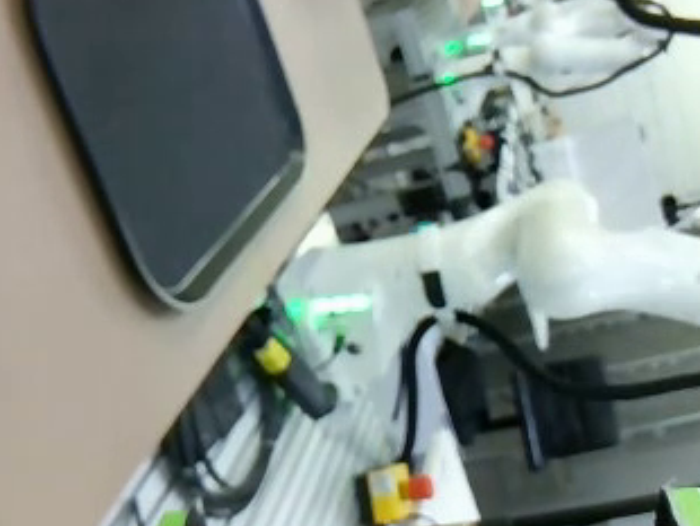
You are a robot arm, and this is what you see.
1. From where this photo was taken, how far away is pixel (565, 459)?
380.6 centimeters
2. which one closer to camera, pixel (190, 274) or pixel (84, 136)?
pixel (84, 136)
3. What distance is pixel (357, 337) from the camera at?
106.3 centimeters
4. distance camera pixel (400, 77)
267.7 centimeters
